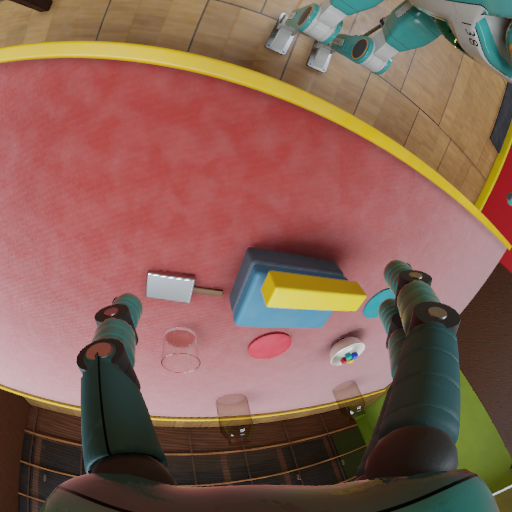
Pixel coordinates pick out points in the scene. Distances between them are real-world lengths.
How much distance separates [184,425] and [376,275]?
373.7cm

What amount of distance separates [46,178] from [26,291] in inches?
11.06

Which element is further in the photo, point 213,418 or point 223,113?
point 213,418

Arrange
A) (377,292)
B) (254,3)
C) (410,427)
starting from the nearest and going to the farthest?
(410,427) < (377,292) < (254,3)

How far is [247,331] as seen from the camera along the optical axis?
23.05 inches

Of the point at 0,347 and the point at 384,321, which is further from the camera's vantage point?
the point at 0,347

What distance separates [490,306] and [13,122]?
4086 millimetres

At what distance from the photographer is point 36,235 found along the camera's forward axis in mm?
322

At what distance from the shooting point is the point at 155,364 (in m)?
0.60

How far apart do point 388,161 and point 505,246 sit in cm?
98.4

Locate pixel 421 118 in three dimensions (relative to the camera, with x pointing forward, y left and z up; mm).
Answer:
(1111, -998, 829)

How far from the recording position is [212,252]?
0.43 meters

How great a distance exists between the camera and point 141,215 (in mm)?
360

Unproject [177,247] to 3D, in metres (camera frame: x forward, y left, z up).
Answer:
(0.409, 0.133, 0.014)

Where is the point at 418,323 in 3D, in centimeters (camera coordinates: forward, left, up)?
(6.4, -5.0, -2.1)

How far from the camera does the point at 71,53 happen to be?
0.18 metres

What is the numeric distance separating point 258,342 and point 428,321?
0.58 metres

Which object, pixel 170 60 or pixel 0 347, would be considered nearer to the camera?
pixel 170 60

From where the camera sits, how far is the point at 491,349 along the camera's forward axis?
2.04m

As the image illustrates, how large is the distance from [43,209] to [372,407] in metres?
6.76

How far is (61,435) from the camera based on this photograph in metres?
2.09

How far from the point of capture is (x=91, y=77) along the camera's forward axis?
221mm

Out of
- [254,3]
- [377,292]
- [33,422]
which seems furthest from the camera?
[33,422]
